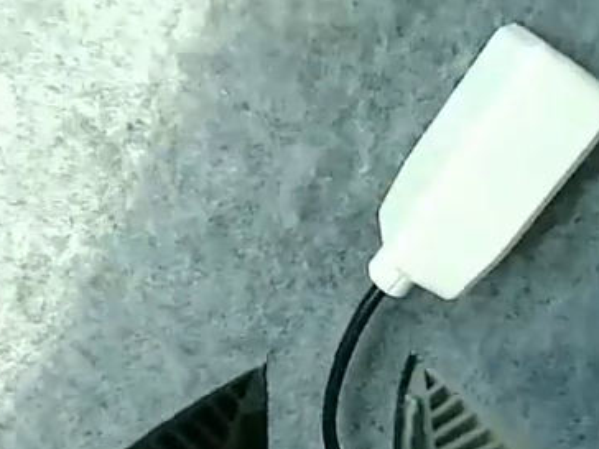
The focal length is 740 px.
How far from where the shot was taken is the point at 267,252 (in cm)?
17.3

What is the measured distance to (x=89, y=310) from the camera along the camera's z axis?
181 mm

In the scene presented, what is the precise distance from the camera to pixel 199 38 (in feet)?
0.527

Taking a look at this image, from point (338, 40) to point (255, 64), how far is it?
0.018 metres

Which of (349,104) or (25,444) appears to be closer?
(349,104)

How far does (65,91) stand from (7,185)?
0.087ft

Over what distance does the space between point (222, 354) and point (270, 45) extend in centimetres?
7.4

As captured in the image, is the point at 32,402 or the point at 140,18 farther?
the point at 32,402

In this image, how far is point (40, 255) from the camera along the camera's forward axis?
17.8 cm

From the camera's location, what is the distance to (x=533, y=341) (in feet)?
0.575

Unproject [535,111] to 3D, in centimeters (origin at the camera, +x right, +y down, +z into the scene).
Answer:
(4.3, -2.0, 13.7)

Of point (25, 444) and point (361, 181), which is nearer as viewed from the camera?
point (361, 181)

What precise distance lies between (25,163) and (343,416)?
0.319ft

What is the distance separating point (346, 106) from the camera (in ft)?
0.532

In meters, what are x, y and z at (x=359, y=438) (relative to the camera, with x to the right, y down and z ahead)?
(0.015, 0.055, 0.187)

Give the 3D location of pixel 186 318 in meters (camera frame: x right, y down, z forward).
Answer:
(-0.027, 0.023, 0.179)

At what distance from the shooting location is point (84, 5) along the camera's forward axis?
16.1cm

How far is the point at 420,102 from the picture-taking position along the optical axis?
0.161 m

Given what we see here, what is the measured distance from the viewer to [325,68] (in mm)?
160

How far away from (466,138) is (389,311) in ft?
0.169

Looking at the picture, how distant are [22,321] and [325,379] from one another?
7.6 centimetres
